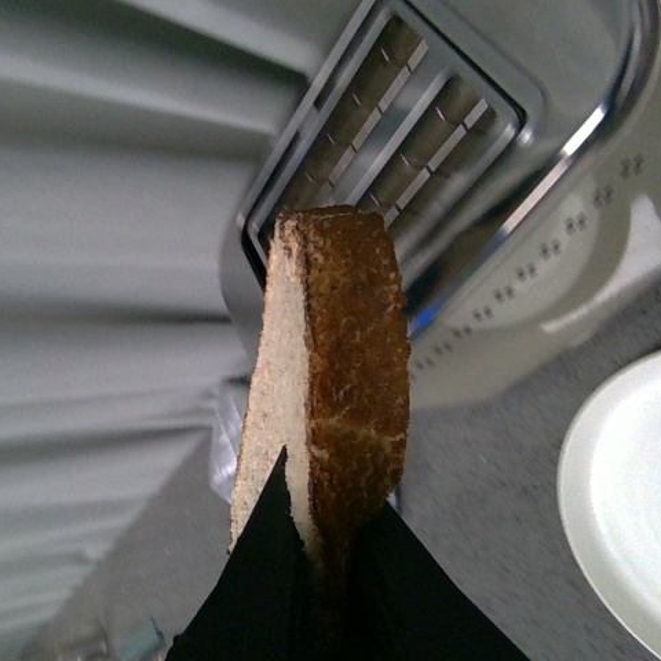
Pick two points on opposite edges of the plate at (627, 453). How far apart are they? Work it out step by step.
True span: about 15.0 cm
Edge pixels: (625, 369), (625, 625)
Apparent span = 625 - 369 = 256 px
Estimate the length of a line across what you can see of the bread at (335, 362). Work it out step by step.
True span: about 5.1 cm
Edge pixels: (307, 554), (358, 212)
Apparent span = sqrt((358 - 307)^2 + (554 - 212)^2) = 346 px
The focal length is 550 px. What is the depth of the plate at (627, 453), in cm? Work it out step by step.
Depth = focal length * true span / apparent span = 550 * 15.0 / 256 = 32.2 cm
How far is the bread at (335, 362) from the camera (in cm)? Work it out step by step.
Depth = focal length * true span / apparent span = 550 * 5.1 / 346 = 8.1 cm
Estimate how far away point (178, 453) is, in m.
0.77
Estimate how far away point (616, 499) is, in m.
0.33
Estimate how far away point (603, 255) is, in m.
0.25
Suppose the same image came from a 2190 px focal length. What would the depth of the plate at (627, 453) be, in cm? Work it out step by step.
Depth = focal length * true span / apparent span = 2190 * 15.0 / 256 = 128.3 cm
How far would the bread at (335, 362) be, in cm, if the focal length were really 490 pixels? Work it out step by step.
Depth = focal length * true span / apparent span = 490 * 5.1 / 346 = 7.2 cm
